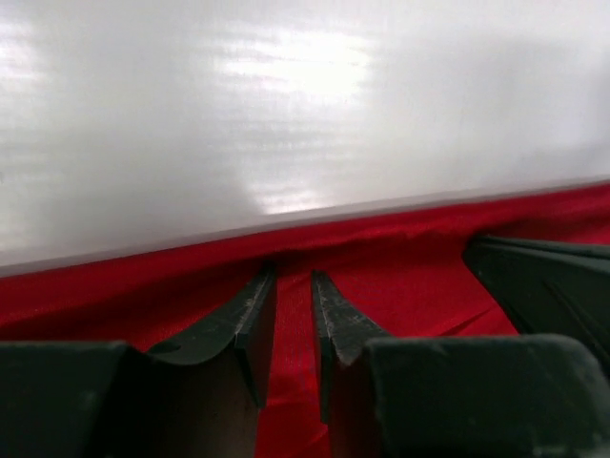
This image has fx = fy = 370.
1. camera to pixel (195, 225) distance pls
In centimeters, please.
around 12.9 cm
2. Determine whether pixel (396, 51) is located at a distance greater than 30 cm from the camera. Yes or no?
no
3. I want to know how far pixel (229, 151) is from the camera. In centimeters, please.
around 12.3 cm
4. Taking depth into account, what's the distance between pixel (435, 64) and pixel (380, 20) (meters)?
around 0.031 m
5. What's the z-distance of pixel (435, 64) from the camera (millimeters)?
around 145 mm
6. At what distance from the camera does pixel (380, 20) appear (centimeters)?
around 12.8 cm
